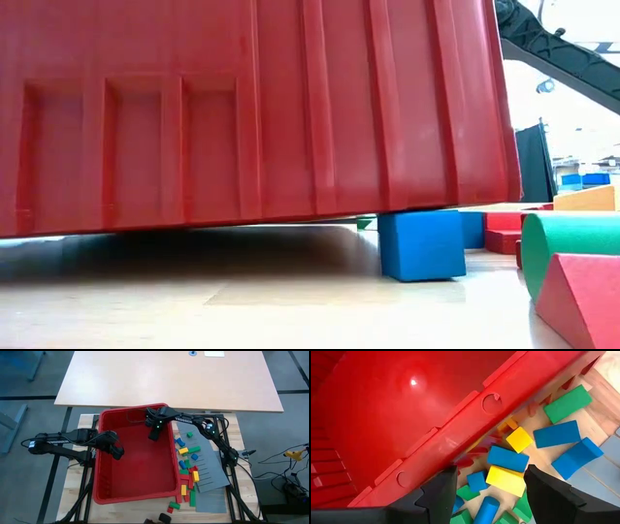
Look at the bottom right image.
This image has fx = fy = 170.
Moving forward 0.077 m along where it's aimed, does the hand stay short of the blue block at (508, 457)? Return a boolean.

True

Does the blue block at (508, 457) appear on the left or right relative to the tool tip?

Right.

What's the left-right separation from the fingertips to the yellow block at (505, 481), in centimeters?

Right by 3.1 cm.

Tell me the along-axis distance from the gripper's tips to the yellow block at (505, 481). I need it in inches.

5.2 in.

